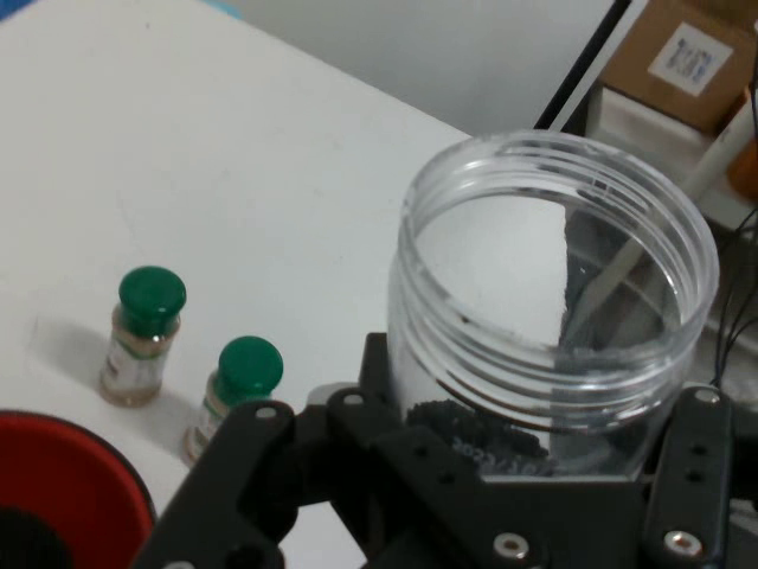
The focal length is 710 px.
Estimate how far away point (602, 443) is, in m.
0.144
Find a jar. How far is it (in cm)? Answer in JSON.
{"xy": [151, 293], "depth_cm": 40.4}
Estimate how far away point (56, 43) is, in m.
0.679
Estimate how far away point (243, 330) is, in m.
0.541
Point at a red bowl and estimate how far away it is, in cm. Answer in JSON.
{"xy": [62, 474], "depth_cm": 38.6}
